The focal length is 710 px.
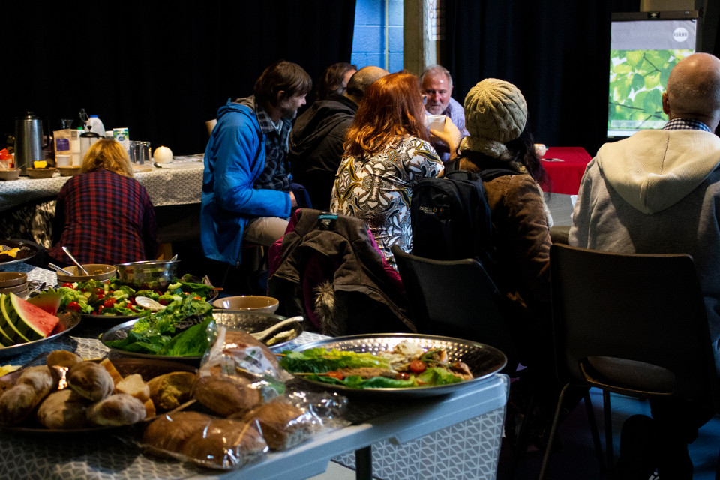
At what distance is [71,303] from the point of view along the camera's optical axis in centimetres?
155

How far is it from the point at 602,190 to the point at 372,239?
2.35 feet

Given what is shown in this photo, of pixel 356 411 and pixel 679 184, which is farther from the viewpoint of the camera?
pixel 679 184

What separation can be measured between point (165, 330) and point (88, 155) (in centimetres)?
234

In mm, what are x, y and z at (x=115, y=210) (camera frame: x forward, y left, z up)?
(3281, 1133, 137)

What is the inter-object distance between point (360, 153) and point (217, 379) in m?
1.80

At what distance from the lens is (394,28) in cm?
683

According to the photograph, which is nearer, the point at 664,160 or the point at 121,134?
the point at 664,160

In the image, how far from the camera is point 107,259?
3.25 metres

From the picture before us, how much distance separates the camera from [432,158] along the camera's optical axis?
2.64m

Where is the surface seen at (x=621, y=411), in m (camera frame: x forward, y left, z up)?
(2.68, -0.99, -0.65)

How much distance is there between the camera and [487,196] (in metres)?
2.12

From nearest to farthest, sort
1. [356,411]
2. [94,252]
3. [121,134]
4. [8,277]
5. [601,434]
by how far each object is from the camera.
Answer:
[356,411] < [8,277] < [601,434] < [94,252] < [121,134]

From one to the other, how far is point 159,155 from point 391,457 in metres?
3.33

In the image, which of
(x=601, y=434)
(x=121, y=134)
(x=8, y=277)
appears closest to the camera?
(x=8, y=277)

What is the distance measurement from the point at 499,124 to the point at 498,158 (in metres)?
0.11

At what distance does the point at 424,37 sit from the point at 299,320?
5.70 meters

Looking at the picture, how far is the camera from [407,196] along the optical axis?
8.69ft

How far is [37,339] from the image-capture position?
136cm

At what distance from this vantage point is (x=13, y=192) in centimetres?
360

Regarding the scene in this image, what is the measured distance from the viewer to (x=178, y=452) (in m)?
0.89

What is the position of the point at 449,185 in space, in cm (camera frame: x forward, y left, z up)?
(201, -25, 15)
